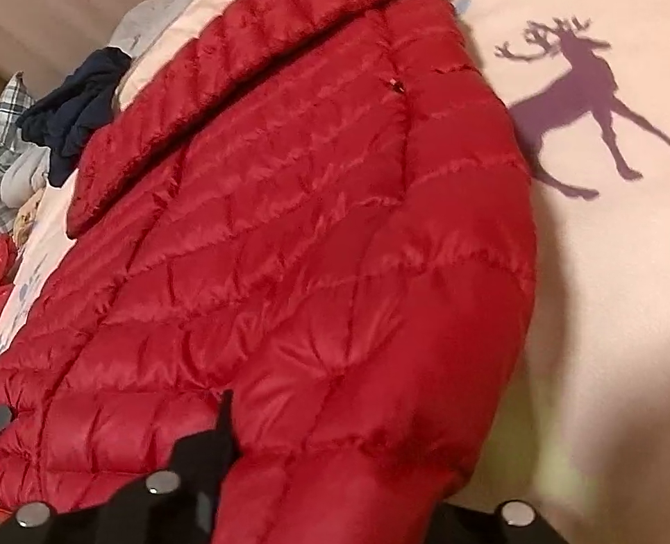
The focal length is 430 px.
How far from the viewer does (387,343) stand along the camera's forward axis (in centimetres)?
8.8

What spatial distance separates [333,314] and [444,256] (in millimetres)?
30

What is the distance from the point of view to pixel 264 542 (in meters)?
0.06

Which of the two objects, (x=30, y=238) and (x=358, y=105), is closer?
(x=358, y=105)

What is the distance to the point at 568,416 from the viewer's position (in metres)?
0.09

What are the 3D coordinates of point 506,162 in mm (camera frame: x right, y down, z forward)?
(50, -31, 113)

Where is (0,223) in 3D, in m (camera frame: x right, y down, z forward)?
(-0.981, -0.160, 0.977)

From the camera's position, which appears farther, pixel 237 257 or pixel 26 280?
pixel 26 280

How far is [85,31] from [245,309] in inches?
66.96

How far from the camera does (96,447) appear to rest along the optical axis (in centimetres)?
13.4

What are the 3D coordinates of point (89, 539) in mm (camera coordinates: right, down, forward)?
(-45, 51, 59)

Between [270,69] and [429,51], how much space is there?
0.13 metres

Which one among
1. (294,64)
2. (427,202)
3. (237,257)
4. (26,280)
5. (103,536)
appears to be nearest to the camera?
(103,536)

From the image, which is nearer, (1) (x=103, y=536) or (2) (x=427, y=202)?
(1) (x=103, y=536)

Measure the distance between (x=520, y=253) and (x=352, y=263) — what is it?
0.04 meters

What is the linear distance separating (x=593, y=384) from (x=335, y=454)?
69 mm

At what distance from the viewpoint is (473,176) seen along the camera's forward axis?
0.366 ft

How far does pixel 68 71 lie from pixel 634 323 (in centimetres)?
189.4

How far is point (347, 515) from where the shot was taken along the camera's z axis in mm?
57

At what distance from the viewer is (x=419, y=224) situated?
0.10 m

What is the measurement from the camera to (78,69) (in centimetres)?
71.8

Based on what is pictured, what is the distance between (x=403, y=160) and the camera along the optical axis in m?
0.14

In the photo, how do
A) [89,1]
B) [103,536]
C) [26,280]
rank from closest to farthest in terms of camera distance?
1. [103,536]
2. [26,280]
3. [89,1]
